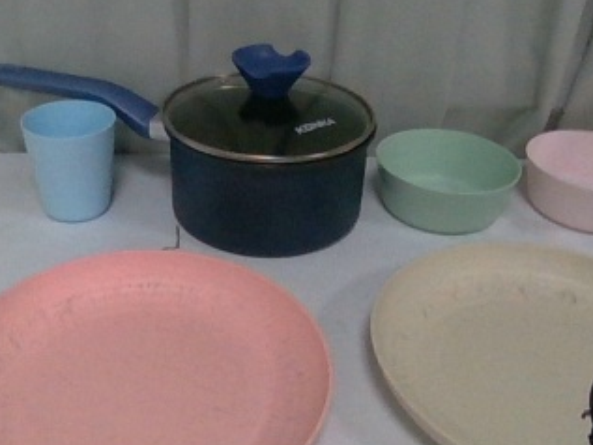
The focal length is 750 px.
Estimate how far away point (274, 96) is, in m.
0.580
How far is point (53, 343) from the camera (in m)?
0.490
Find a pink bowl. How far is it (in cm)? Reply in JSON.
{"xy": [575, 161], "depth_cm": 67.8}
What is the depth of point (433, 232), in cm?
61.2
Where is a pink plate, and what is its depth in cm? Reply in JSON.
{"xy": [159, 380], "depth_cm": 46.0}
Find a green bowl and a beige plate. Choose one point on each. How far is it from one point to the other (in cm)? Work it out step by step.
Green bowl: pixel (442, 171), depth ≈ 67.6 cm
Beige plate: pixel (492, 337), depth ≈ 49.0 cm
Gap across the image ≈ 12.2 cm
Depth gap = 67.6 - 49.0 = 18.6 cm
Distance = sqrt(gap across the image^2 + depth gap^2) = sqrt(12.2^2 + 18.6^2) = 22.2 cm
